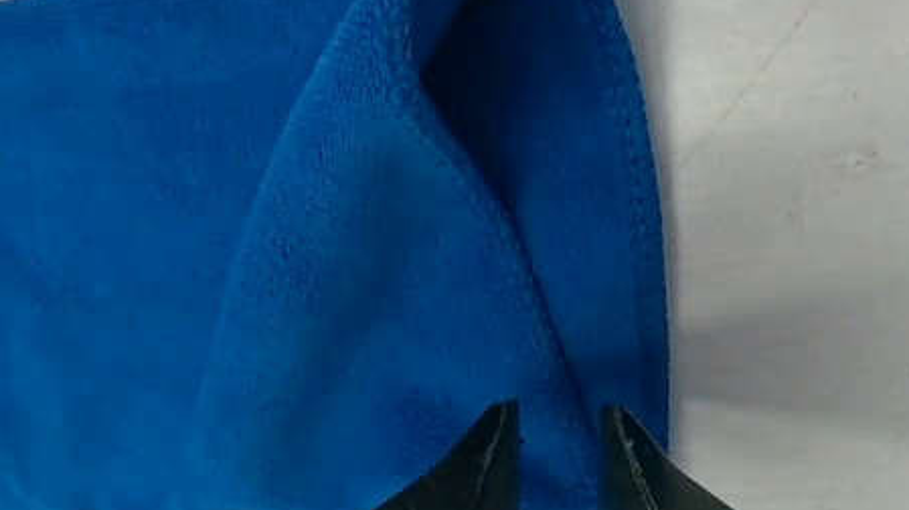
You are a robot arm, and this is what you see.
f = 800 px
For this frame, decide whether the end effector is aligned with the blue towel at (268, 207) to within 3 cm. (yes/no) No
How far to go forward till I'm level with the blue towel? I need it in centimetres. 3.4 cm
